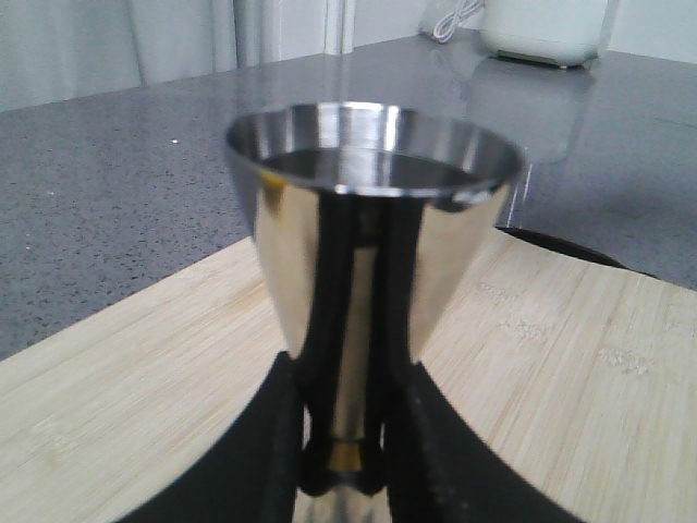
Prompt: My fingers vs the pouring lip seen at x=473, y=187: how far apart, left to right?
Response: right by 1.5 cm

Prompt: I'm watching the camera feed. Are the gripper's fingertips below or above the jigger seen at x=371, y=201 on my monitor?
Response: below

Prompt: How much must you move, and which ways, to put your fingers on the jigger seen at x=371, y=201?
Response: right by 0.2 cm, up by 5.4 cm, back by 3.9 cm

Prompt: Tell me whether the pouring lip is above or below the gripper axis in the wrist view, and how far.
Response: up by 5.5 cm

